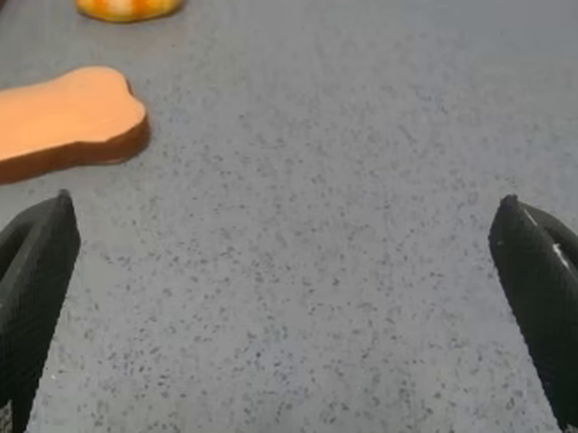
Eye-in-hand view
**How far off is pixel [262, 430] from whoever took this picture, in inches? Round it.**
10 in

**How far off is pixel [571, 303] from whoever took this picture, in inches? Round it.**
4 in

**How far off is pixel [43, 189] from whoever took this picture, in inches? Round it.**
14 in

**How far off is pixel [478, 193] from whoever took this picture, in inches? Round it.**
16 in

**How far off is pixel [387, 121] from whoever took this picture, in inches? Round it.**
18 in

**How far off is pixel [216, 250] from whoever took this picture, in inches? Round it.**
13 in

